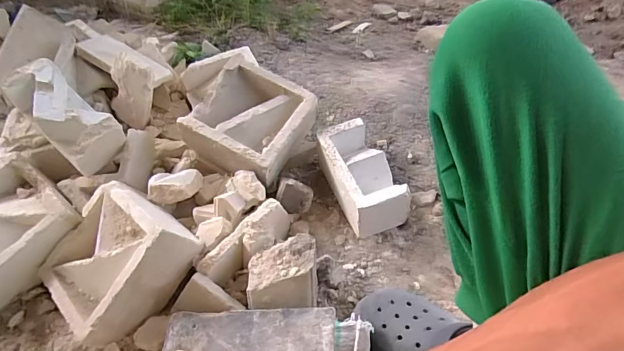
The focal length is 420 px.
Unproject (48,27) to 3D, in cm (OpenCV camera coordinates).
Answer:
(-55.1, -30.9, 87.0)

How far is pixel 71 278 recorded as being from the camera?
674 millimetres

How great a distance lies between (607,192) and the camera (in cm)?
33.0

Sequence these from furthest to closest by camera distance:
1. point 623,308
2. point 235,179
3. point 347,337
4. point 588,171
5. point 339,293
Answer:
point 235,179, point 339,293, point 347,337, point 588,171, point 623,308

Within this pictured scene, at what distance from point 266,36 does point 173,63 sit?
0.275 meters

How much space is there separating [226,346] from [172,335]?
8.6cm

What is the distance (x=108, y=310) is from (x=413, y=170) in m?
0.598

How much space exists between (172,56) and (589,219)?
0.970 m

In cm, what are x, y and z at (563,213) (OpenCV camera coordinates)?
(20.7, 3.2, 34.3)

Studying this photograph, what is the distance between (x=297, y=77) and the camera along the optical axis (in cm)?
105.6

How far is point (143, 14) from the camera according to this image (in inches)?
48.71

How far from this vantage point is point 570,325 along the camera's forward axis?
11.95 inches

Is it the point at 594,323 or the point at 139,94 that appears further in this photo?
the point at 139,94

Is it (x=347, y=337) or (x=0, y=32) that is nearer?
(x=347, y=337)

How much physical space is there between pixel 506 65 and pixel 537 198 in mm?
115

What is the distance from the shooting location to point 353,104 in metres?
0.977

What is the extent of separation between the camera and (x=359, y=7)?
173.5 cm

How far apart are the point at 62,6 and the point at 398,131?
1.160 meters

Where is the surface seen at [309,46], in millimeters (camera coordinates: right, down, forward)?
(-6, -370, 1190)

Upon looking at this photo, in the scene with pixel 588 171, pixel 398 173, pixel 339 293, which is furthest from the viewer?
pixel 398 173

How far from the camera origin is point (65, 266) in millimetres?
678

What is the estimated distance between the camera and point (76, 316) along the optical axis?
61.3cm
